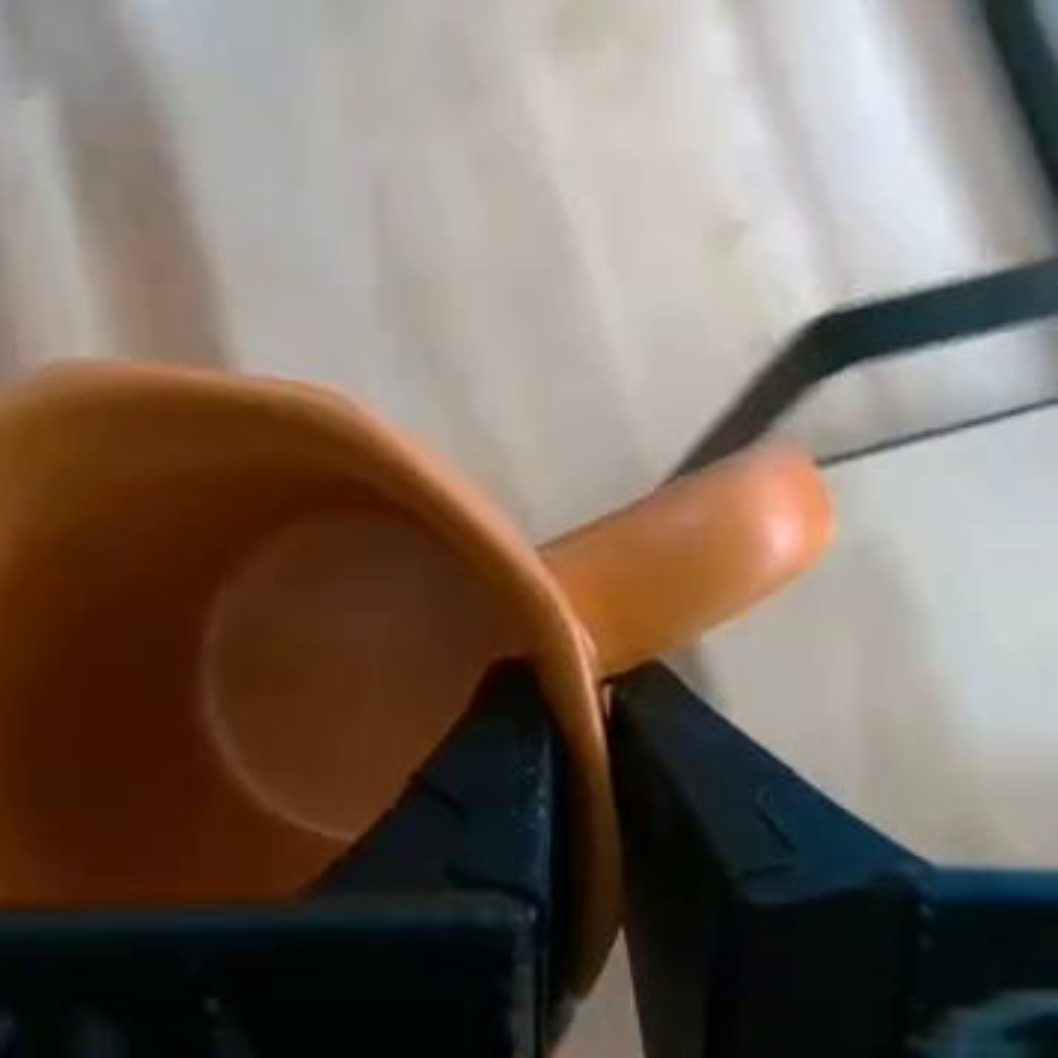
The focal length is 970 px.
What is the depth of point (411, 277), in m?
0.35
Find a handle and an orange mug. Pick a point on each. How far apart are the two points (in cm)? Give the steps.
Handle: pixel (705, 545), depth: about 10.3 cm
Orange mug: pixel (150, 607), depth: about 13.3 cm
Difference across the image: about 7.0 cm
Depth difference = 13.3 - 10.3 = 3.0 cm
Straight-line distance = sqrt(difference across the image^2 + depth difference^2) = sqrt(7.0^2 + 3.0^2) = 7.6 cm
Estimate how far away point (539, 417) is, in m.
0.35
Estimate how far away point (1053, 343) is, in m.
0.37
